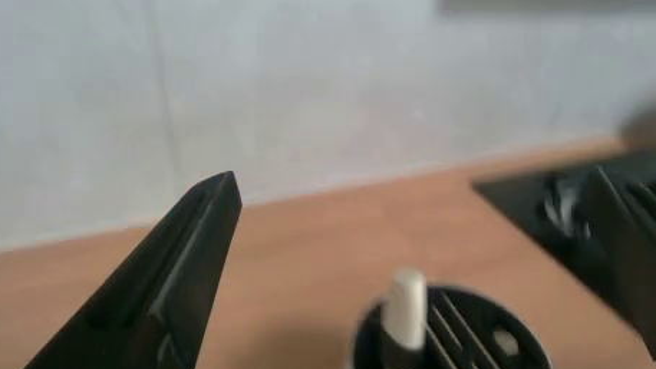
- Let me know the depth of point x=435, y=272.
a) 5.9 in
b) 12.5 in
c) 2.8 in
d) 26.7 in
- d
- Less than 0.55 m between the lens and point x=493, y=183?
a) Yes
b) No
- b
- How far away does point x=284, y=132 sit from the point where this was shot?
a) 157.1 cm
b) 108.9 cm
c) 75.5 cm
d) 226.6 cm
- c
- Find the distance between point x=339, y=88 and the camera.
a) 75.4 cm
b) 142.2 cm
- a
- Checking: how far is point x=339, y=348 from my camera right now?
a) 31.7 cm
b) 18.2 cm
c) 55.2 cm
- c
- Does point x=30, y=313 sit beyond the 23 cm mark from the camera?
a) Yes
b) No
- a
